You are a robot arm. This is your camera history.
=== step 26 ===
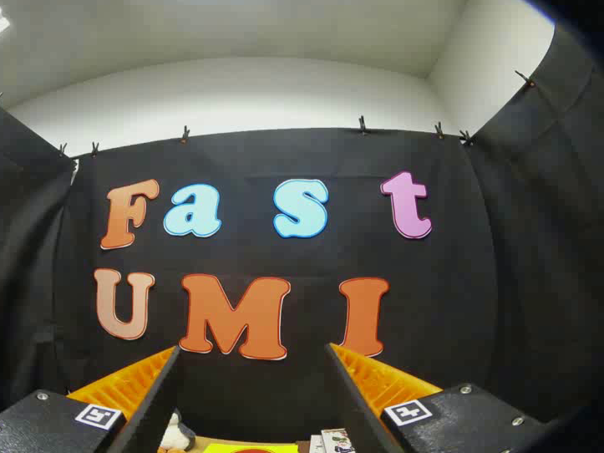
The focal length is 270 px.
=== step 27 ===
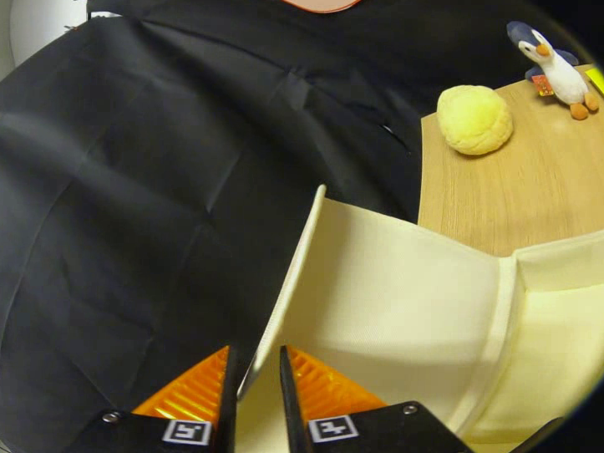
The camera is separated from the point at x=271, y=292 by 28.2 inches.
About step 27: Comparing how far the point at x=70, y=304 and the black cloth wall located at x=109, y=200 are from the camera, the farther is the black cloth wall located at x=109, y=200.
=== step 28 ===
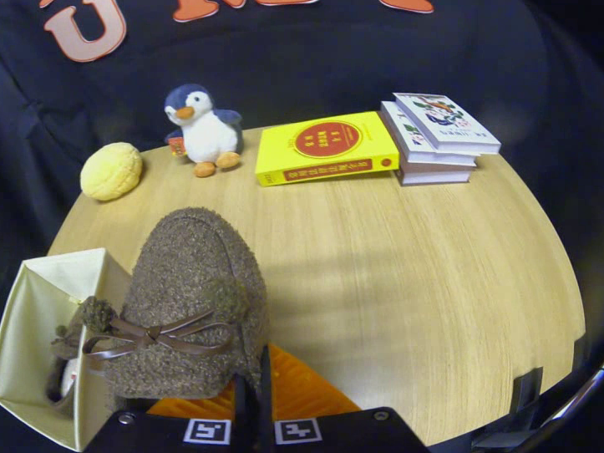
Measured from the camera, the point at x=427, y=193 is 18.7 inches away.
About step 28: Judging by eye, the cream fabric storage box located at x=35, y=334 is 8.6 inches from the camera.
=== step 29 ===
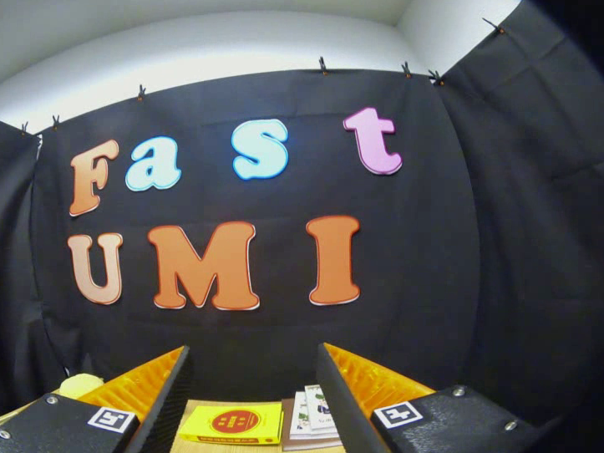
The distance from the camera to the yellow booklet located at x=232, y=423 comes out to 20.0 inches.
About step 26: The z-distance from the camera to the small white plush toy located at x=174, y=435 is 18.6 inches.
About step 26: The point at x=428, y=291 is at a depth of 33.9 inches.
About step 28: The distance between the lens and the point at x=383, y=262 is 15.5 inches.
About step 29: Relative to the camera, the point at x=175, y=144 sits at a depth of 35.8 inches.
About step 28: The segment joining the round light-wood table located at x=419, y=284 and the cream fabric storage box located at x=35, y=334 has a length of 22.4 inches.
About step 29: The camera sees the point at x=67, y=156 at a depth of 36.3 inches.
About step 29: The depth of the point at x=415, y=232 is 33.9 inches.
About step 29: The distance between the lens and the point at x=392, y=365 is 31.6 inches.
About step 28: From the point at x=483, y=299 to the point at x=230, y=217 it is 17.9 inches.
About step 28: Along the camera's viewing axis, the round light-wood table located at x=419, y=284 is 14.3 inches out.
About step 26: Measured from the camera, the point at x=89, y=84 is 69.2 inches away.
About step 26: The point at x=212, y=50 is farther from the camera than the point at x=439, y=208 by 32.6 inches.
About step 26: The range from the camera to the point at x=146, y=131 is 57.5 inches.
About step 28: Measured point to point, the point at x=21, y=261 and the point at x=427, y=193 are 50.4 inches apart.
